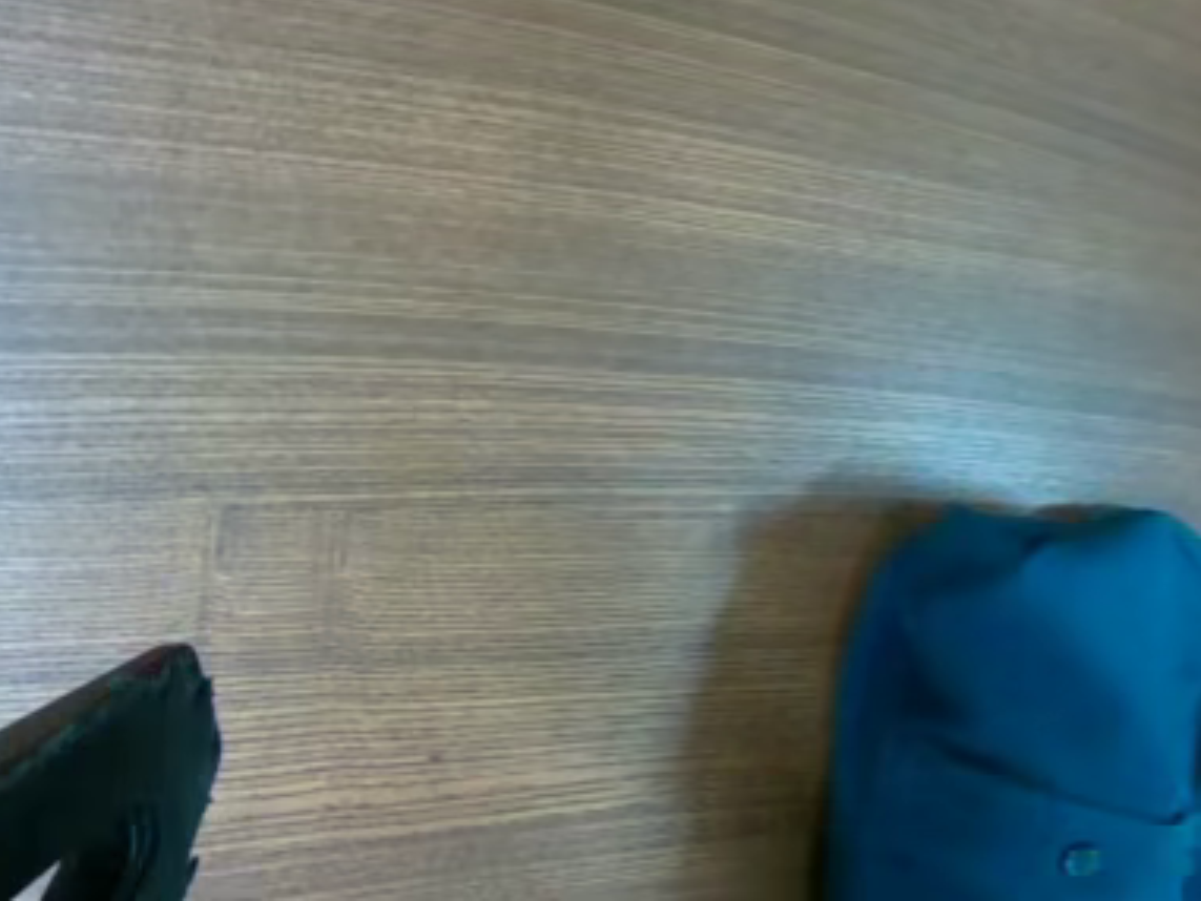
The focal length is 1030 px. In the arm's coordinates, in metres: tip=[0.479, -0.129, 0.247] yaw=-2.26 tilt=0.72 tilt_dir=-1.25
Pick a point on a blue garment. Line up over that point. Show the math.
Blue garment: at (1048, 631)
Going straight down, the gripper lands at: (372, 541)
Gap right in the picture ≈ 0.227 m
Gap up in the picture ≈ -0.033 m
Picture right, in the arm's axes = (cos(yaw), sin(yaw)) = (cos(-2.26), sin(-2.26)) = (-0.636, -0.772)
Picture up, in the arm's axes = (-sin(yaw), cos(yaw)) = (0.772, -0.636)
Move = gap right * picture right + gap up * picture up = 0.227 * (-0.636, -0.772) + (-0.033) * (0.772, -0.636) = (-0.170, -0.154) m
New position = tip + move = (0.479, -0.129) + (-0.170, -0.154) = (0.309, -0.283) m
Length of the move = sqrt((-0.170)^2 + (-0.154)^2) = 0.229 m
Already lined up (within 0.02 m)? 0.229 >= 0.02, so no
